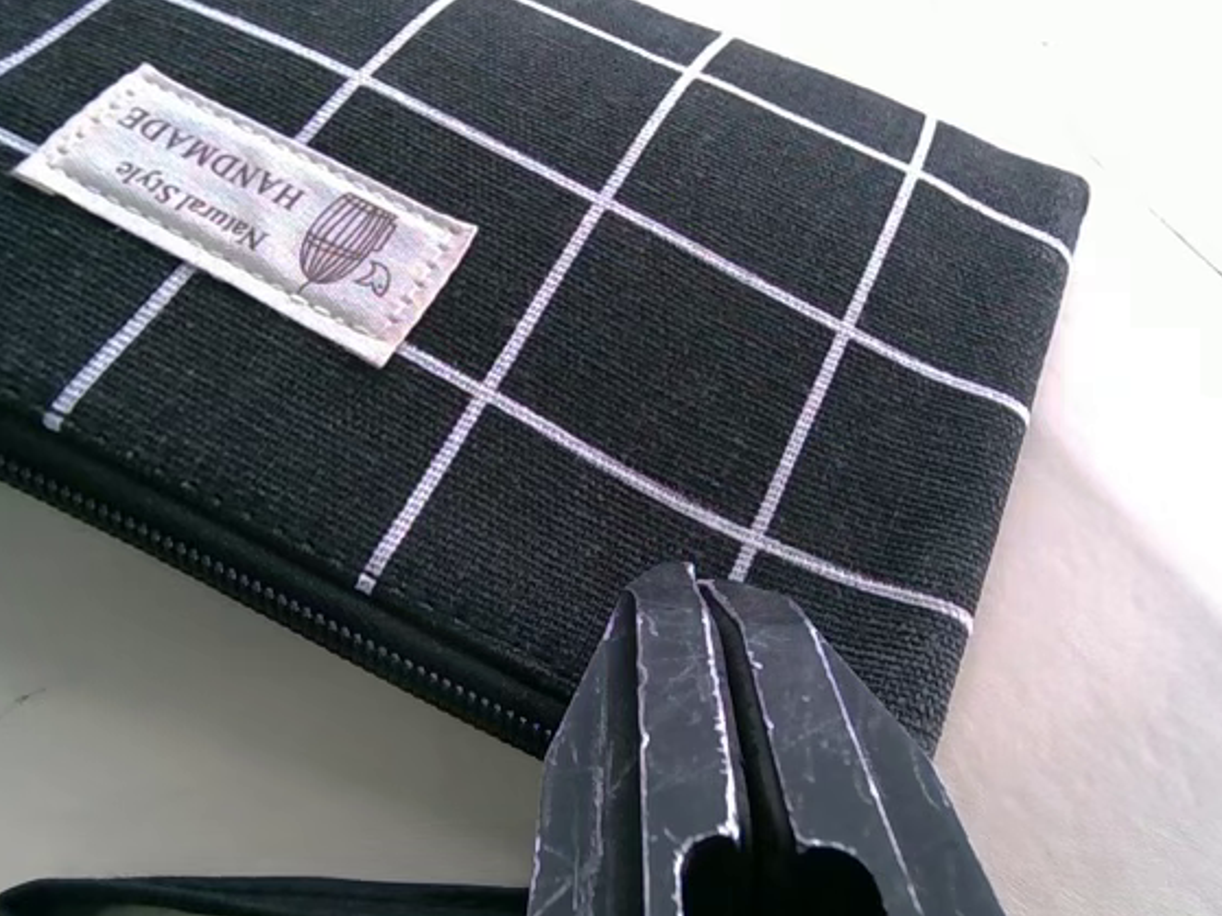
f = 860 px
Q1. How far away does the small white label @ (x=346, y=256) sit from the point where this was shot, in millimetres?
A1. 113 mm

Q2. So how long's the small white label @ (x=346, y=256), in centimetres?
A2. 6 cm

